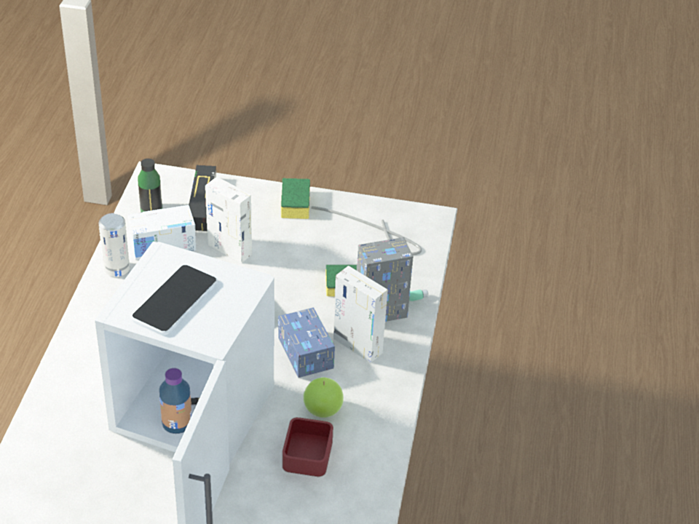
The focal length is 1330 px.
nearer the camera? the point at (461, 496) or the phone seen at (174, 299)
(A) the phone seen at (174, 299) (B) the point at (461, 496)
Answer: A
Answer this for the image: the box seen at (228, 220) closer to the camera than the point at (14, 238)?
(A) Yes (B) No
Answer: A
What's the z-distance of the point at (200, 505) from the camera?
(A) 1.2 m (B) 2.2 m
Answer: B
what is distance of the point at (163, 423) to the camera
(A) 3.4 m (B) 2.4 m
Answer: B
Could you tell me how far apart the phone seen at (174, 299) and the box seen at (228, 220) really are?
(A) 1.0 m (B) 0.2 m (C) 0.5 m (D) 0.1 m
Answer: C
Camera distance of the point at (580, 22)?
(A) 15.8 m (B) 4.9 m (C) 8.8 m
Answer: B
